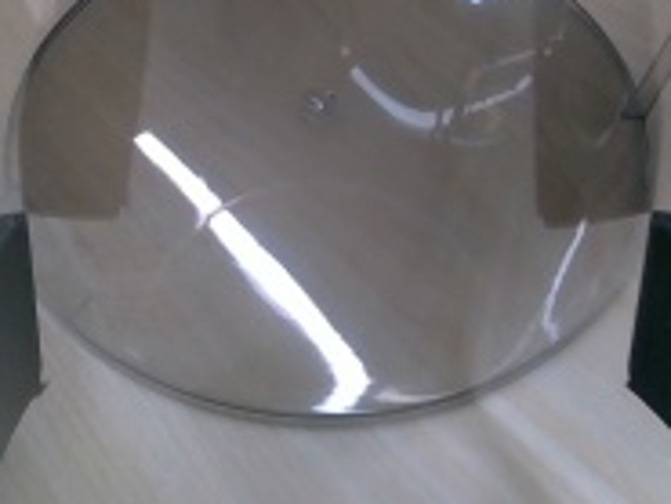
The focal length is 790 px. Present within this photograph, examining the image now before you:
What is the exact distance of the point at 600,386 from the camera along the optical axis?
14.5cm

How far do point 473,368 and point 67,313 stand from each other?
0.241 feet

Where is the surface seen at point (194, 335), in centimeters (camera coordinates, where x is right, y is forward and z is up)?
(-2.5, 13.6, -1.4)

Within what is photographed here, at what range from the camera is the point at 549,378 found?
145 millimetres

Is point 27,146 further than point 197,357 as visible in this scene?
Yes

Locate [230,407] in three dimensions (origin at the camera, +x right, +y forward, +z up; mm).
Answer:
(-19, 141, -28)

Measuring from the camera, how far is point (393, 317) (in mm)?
139

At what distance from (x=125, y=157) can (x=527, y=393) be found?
0.092 meters

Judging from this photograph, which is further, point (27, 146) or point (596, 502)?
point (27, 146)

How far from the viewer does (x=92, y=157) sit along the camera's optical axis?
16.2cm

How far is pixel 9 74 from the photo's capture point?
174mm

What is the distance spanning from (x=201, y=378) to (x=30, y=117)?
7.4cm

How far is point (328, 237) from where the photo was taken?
0.496 feet

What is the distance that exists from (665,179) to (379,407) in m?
0.079

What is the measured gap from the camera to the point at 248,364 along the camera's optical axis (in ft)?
0.444

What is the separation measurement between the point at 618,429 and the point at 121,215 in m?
0.099

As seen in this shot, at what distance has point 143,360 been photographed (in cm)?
13.9

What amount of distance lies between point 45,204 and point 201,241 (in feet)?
0.115

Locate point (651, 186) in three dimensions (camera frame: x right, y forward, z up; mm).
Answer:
(64, 167, 14)

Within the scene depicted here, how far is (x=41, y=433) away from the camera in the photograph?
0.137 m
